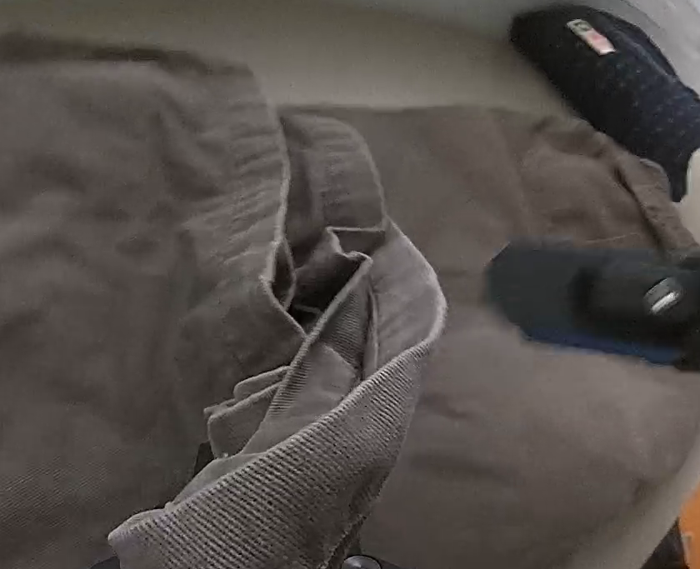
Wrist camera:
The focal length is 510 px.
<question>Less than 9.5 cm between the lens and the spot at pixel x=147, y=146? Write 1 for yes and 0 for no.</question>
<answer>0</answer>
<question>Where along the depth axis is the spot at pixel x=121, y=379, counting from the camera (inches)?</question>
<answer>The spot at pixel x=121, y=379 sits about 5.7 in away.</answer>
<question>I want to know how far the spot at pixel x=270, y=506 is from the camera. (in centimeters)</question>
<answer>It's 6.3 cm away.</answer>
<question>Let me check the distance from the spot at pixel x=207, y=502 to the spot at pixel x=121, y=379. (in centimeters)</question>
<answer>About 10.1 cm apart.</answer>
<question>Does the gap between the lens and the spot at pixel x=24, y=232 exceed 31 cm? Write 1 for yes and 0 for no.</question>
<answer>0</answer>
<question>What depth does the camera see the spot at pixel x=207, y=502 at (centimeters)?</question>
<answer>I'd estimate 5.8 cm.</answer>
